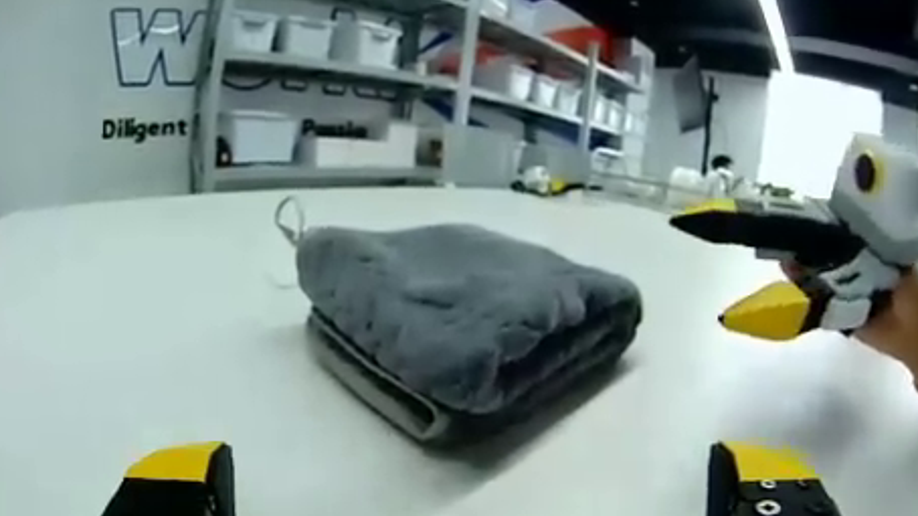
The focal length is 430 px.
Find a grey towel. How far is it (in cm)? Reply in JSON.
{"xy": [474, 314], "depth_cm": 19.1}
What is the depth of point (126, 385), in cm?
17.4
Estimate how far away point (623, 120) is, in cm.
427.7
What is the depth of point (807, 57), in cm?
411.7
